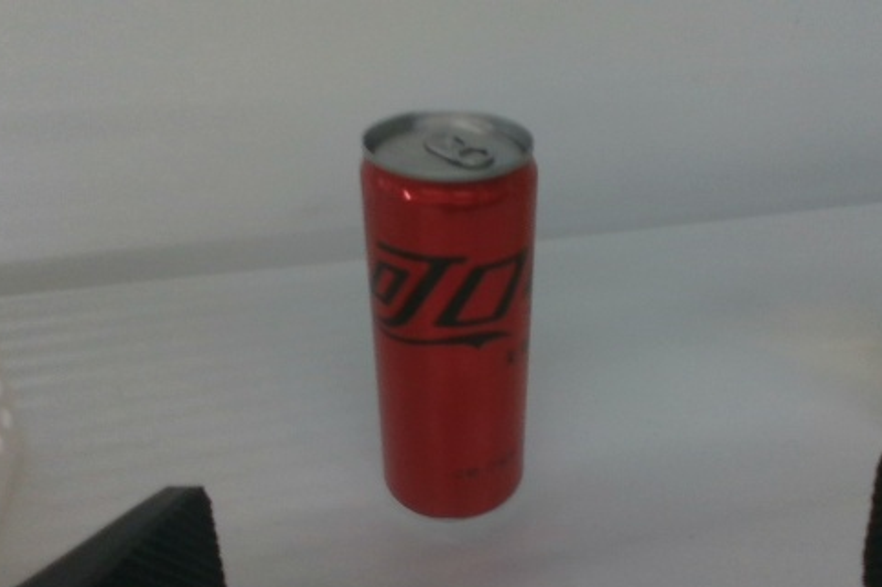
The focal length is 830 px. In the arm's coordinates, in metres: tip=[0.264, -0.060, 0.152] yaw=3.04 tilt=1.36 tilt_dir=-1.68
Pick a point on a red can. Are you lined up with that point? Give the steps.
Red can: pixel (447, 170)
Spot straight below the gripper: below the picture
Gap right in the picture ~ -0.021 m
Gap up in the picture ~ 0.144 m
Picture right, in the arm's axes = (cos(yaw), sin(yaw)) = (cos(3.04), sin(3.04)) = (-0.995, 0.101)
Picture up, in the arm's axes = (-sin(yaw), cos(yaw)) = (-0.101, -0.995)
Move = gap right * picture right + gap up * picture up = -0.021 * (-0.995, 0.101) + 0.144 * (-0.101, -0.995) = (0.006, -0.145) m
Goal = tip + move = (0.264, -0.060) + (0.006, -0.145) = (0.270, -0.205) m
Length of the move = sqrt(0.006**2 + (-0.145)**2) = 0.145 m
Lined up (within 0.02 m)? 0.145 >= 0.02, so no
